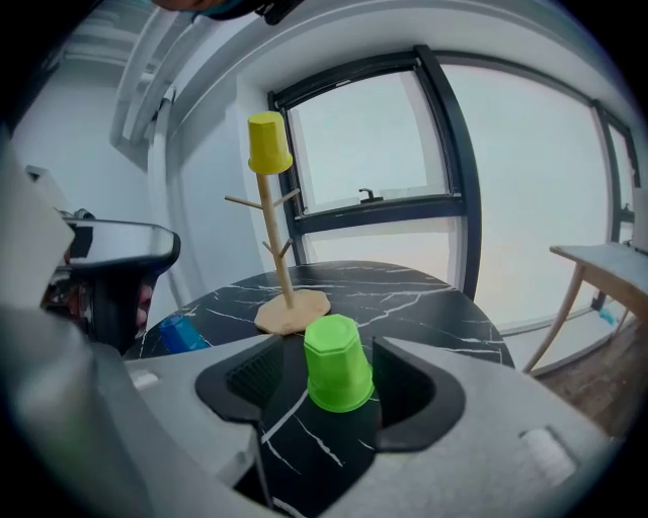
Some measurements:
Input: Give me the depth of the spot at pixel (x=295, y=357).
Output: 18.8 cm.
Input: Give me the depth of the spot at pixel (x=440, y=340).
Output: 15.9 cm.
Input: Give me the depth of the spot at pixel (x=250, y=230).
Output: 62.7 cm.
Input: Give me the depth of the spot at pixel (x=260, y=394).
Output: 6.1 cm.
Input: Give me the depth of the spot at pixel (x=246, y=262).
Output: 69.9 cm.
